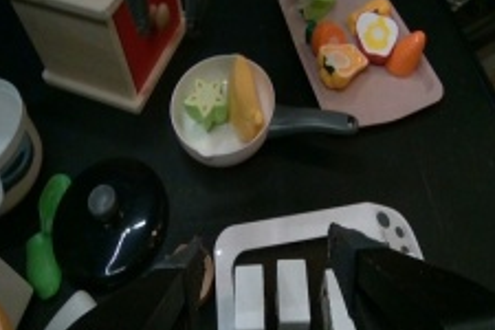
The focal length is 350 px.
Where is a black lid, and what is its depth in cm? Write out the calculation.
Pixel: (111, 218)
Opposite edges: (53, 223), (166, 223)
Size in the image = 166 - 53 = 113 px
True size ≈ 10.7 cm
Distance from the camera = focal length · true size / size in the image = 350 · 10.7 / 113 = 33.1 cm
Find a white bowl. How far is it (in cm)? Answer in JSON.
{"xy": [3, 113], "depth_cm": 38.0}
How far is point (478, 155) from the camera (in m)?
0.362
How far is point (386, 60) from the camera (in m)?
0.418
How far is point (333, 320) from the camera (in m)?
0.229
